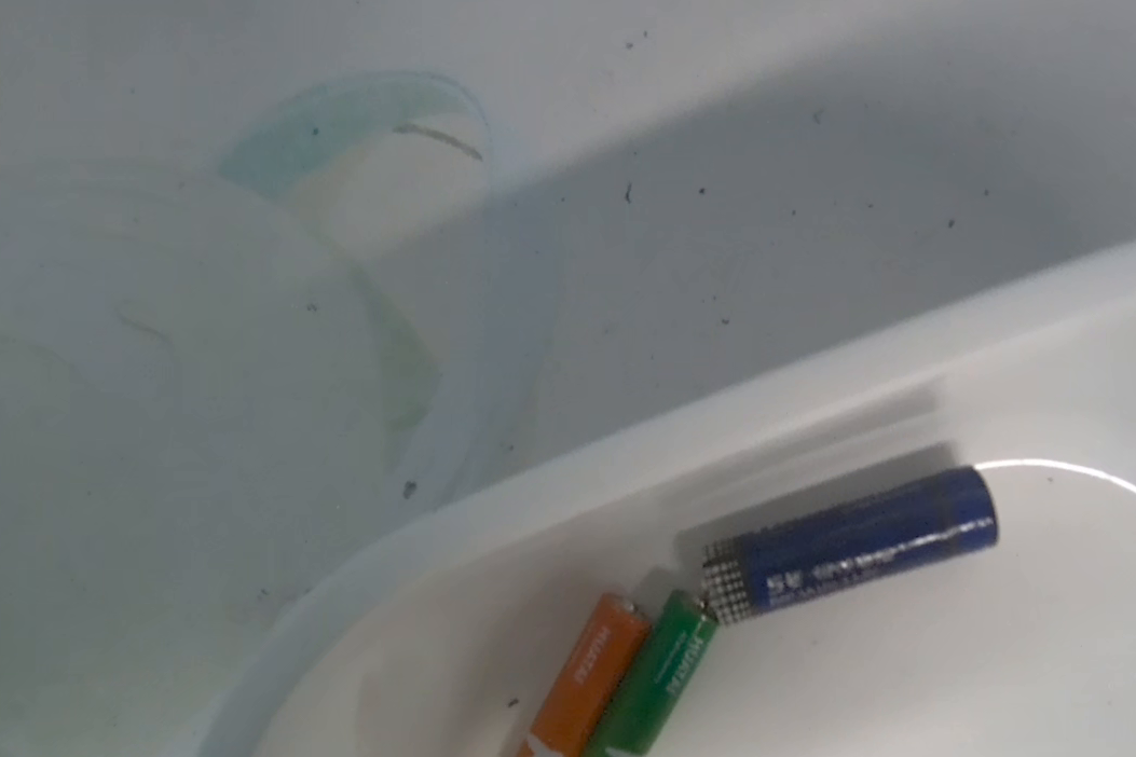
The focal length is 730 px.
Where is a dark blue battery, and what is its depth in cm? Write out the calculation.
Pixel: (918, 523)
Edges: (703, 587), (992, 501)
Size in pixels = √((992 − 703)² + (587 − 501)²) = 302 px
Real size ≈ 4.9 cm
Depth = focal length × real size ÷ size in pixels = 730 × 4.9 ÷ 302 = 11.8 cm
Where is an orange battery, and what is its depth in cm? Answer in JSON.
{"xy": [616, 627], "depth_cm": 12.6}
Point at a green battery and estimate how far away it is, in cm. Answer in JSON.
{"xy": [681, 635], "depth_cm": 12.4}
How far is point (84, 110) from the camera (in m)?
0.148
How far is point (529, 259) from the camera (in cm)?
13.5
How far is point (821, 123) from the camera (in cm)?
12.8
